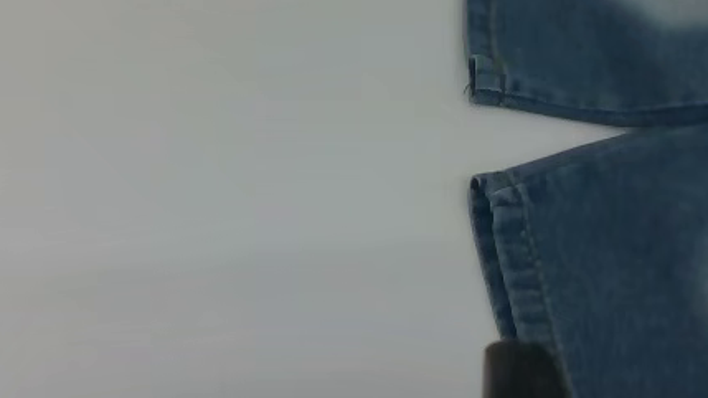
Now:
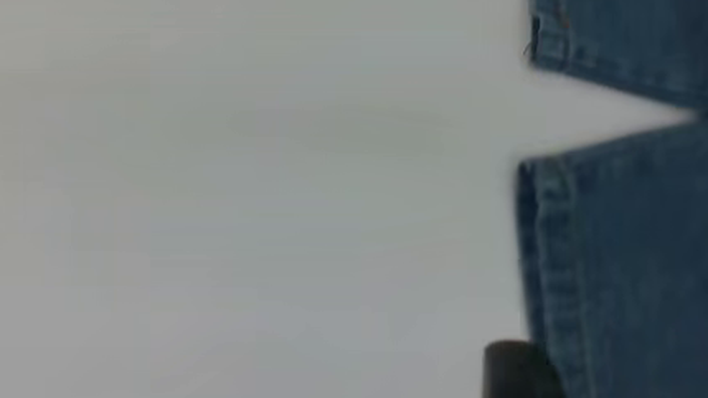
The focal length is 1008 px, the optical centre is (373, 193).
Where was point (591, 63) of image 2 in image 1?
[527, 94]
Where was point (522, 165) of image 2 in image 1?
[473, 182]
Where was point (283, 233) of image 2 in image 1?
[244, 263]
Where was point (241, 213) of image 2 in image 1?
[202, 249]
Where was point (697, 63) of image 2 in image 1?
[626, 86]
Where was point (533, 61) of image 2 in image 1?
[473, 98]
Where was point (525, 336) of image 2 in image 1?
[497, 333]
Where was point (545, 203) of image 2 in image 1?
[499, 211]
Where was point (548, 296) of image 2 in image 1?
[512, 294]
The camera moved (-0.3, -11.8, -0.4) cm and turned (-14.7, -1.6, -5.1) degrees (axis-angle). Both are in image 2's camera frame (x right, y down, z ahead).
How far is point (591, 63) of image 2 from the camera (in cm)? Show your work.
Match in image 1: (527, 94)
Lens distortion: small
With the camera's turn undone = (527, 94) rotated by (14.7, 1.6, 5.1) degrees = (587, -164)
Disparity in y = -164 - 63 = -227 px
Pixels from centre = -164 - 193 = -357 px
Depth = (focal length * move down - pixels from centre * move ahead) / disparity = (1008 * (-11.8) - (-357) * (-0.4)) / (-227) = (-11894.4 - 142.8) / (-227) = -12037.2 / (-227) = 53.0 cm
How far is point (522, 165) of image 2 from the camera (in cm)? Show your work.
Match in image 1: (473, 182)
Lens distortion: small
With the camera's turn undone = (473, 182) rotated by (14.7, 1.6, 5.1) degrees = (518, -73)
Disparity in y = -73 - 165 = -238 px
Pixels from centre = -73 - 193 = -266 px
Depth = (focal length * move down - pixels from centre * move ahead) / disparity = (1008 * (-11.8) - (-266) * (-0.4)) / (-238) = (-11894.4 - 106.4) / (-238) = -12000.8 / (-238) = 50.4 cm
